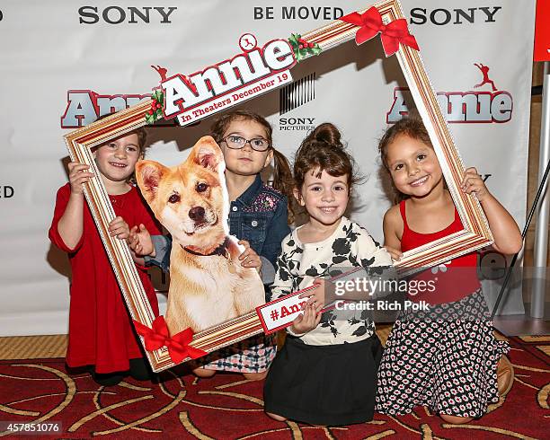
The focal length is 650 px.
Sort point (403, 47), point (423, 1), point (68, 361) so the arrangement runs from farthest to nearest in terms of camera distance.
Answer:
point (423, 1), point (68, 361), point (403, 47)

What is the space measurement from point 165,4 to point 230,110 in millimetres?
806

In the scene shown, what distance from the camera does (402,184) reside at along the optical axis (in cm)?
197

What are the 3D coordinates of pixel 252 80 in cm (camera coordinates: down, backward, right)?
(-41, -191, -6)

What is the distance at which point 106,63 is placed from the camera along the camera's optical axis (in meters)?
2.71

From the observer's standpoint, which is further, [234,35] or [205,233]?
[234,35]

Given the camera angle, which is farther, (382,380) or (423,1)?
(423,1)

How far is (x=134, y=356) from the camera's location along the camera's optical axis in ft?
7.70

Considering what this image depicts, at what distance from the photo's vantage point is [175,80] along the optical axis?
6.30 ft

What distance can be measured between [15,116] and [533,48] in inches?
87.0

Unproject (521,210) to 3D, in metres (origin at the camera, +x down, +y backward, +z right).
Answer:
(-0.04, -2.89, 1.10)

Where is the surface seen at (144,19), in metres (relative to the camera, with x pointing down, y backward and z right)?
(-0.83, -2.69, -0.54)

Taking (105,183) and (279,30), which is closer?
(105,183)

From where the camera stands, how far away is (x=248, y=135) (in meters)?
2.00

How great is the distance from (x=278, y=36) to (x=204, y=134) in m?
0.57

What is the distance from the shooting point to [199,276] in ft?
6.52

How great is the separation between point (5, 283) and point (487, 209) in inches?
81.3

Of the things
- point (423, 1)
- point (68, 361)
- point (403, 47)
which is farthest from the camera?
point (423, 1)

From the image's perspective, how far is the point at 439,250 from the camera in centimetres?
192

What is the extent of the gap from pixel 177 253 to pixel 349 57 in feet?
4.10

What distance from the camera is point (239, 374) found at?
7.82ft

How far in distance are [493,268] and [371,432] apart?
134cm

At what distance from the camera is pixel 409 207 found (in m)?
2.07
